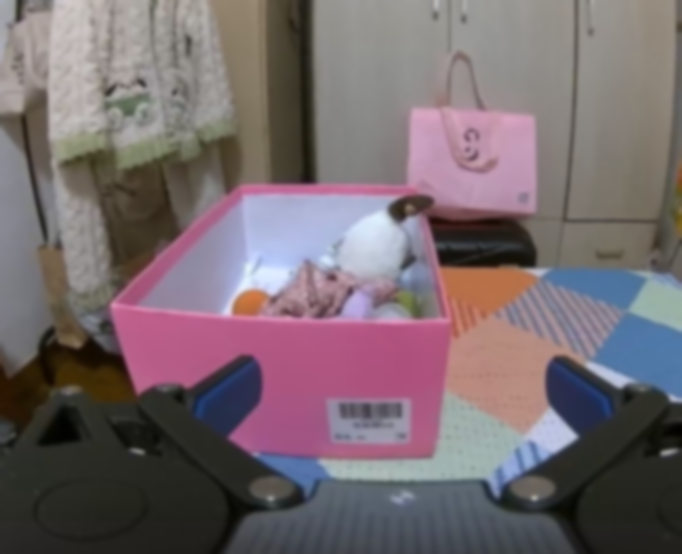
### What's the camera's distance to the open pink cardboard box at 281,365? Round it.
24 cm

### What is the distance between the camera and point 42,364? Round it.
129 cm

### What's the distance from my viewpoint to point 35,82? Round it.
89 cm

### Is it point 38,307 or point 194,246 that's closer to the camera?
point 194,246

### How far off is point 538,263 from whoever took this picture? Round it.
120 cm

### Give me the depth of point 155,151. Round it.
91 cm

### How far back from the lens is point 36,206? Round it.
121 cm

